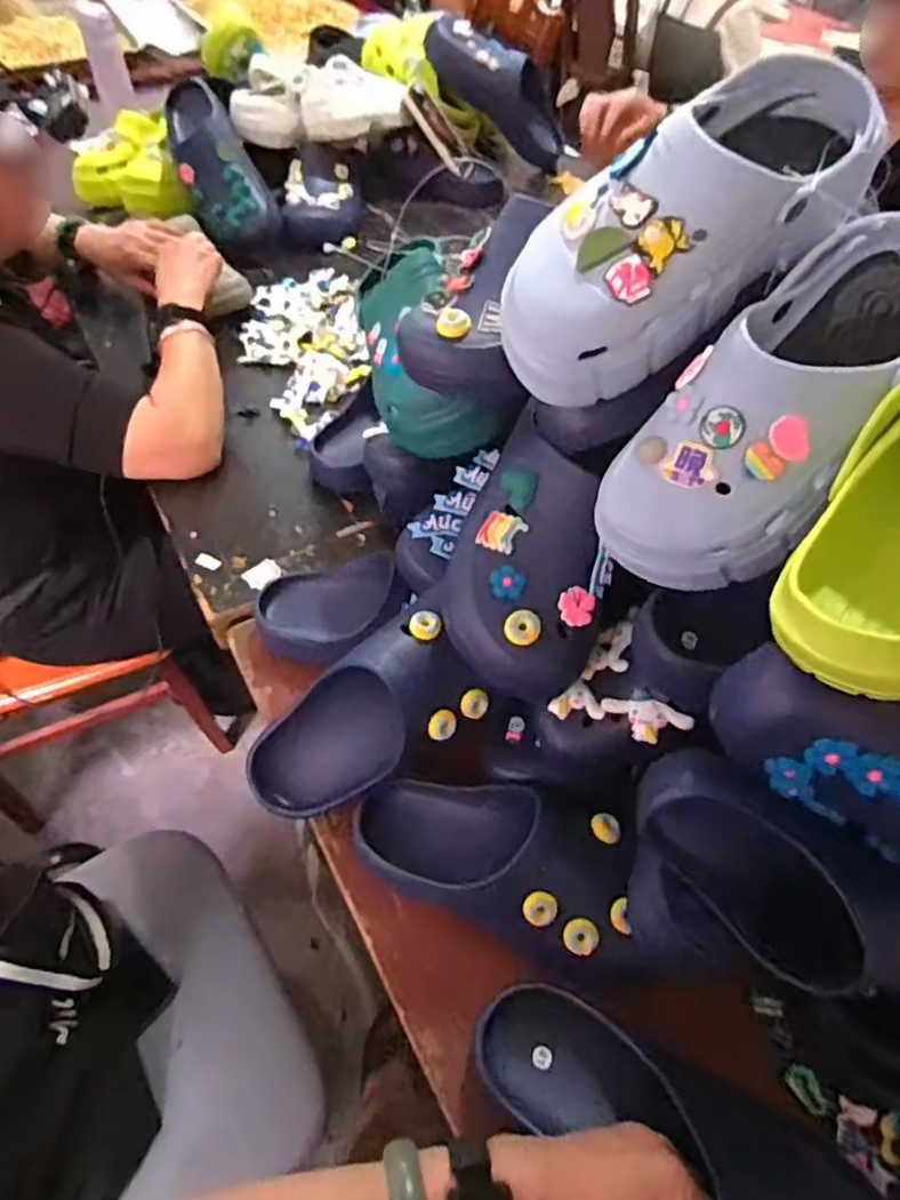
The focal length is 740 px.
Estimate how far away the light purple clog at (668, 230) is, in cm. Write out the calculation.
Edge pixels: (513, 371), (868, 81)
Actual size ≈ 27.3 cm
Size in pixels = √((868 − 513)² + (371 − 81)²) = 458 px
Depth = focal length × actual size ÷ size in pixels = 740 × 27.3 ÷ 458 = 44.1 cm
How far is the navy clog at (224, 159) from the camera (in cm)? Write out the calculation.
Edge pixels: (173, 87), (263, 252)
Actual size ≈ 30.5 cm
Size in pixels = √((263 − 173)² + (252 − 87)²) = 188 px
Depth = focal length × actual size ÷ size in pixels = 740 × 30.5 ÷ 188 = 120.1 cm
